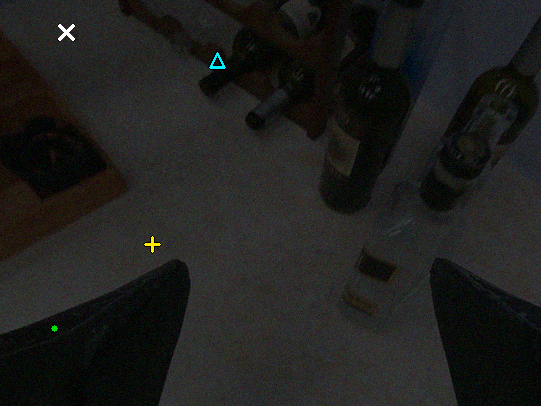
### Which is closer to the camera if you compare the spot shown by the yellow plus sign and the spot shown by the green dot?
spot shown by the green dot

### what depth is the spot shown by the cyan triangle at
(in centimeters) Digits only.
65.2

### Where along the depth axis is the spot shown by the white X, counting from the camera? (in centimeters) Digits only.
71.6

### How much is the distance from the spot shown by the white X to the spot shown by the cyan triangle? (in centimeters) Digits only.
26.7

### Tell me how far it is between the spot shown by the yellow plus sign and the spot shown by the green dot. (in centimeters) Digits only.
42.8

